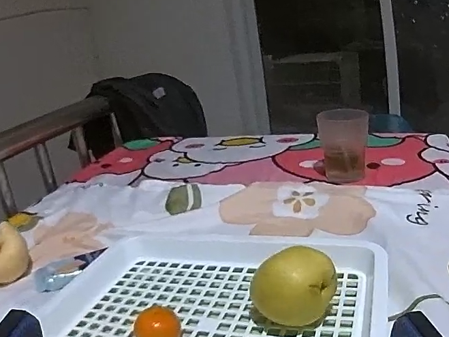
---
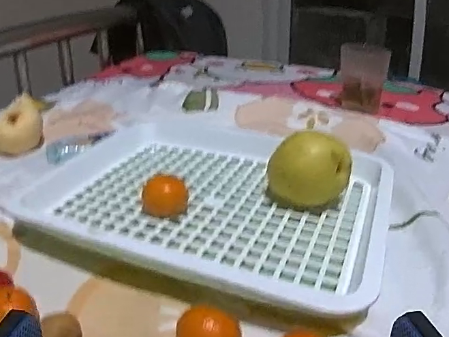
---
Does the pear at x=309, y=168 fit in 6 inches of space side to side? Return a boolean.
True

